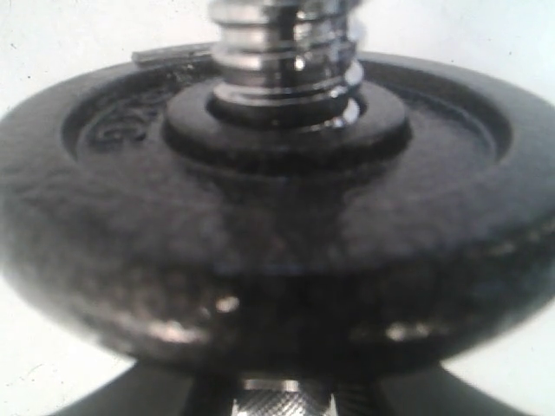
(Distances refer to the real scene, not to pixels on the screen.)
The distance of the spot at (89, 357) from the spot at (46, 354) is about two centimetres.
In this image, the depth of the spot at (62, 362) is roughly twenty-two centimetres.
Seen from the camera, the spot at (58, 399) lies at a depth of twenty-two centimetres.
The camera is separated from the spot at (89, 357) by twenty-two centimetres.
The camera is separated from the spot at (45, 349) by twenty-two centimetres.
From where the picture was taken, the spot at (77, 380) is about twenty-two centimetres away.
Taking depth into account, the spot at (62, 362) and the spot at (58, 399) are two centimetres apart.
